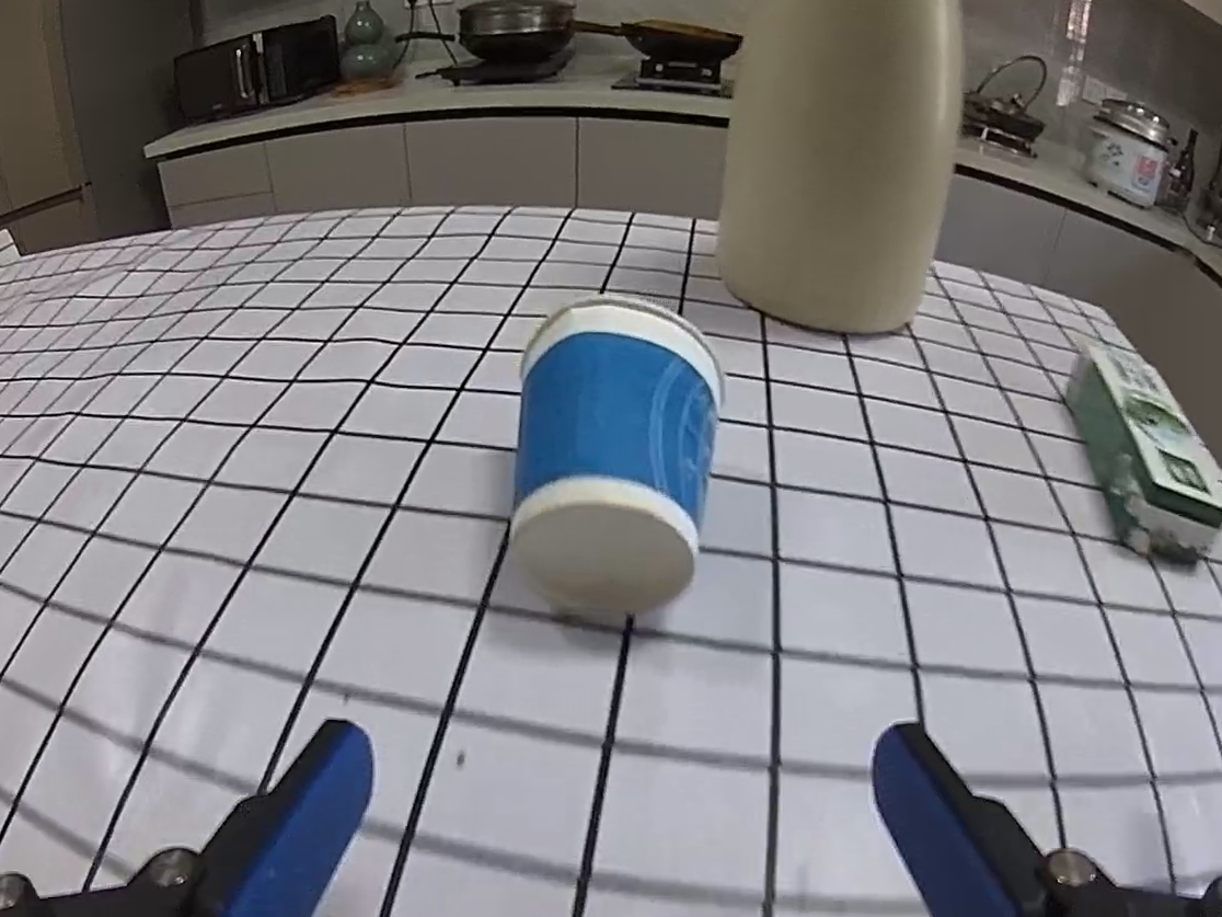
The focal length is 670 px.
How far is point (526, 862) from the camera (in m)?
0.148
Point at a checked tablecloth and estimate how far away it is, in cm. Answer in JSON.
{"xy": [196, 476], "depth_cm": 24.2}
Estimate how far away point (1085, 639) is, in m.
0.196
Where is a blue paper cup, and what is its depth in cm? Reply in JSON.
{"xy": [618, 455], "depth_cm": 17.2}
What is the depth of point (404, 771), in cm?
16.3
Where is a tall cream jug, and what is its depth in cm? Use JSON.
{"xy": [842, 115], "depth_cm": 25.5}
